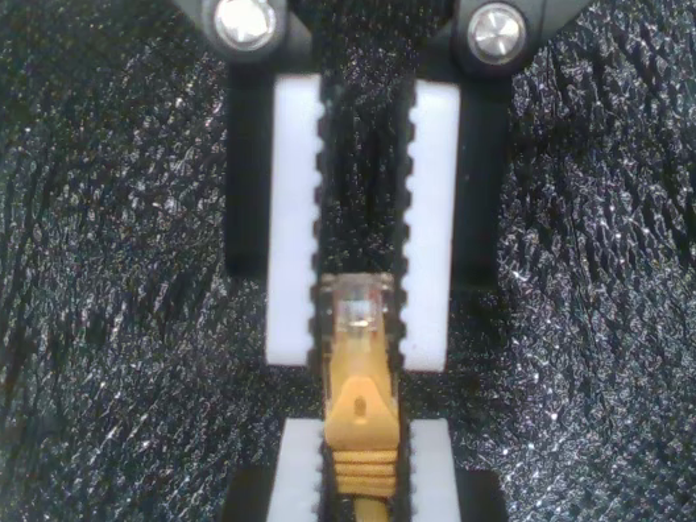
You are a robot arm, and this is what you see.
- camera to the surface at (571, 199) distance pls
Round it. Reply in plain English.
- That's 15 inches.
- Tell me the distance between the camera and the surface at (459, 307). Round it. Reply in plain English.
- Its depth is about 15 inches.
- In this picture, how far from the camera is the surface at (141, 23)? Round it. Reply in plain English.
- Estimated at 16 inches.
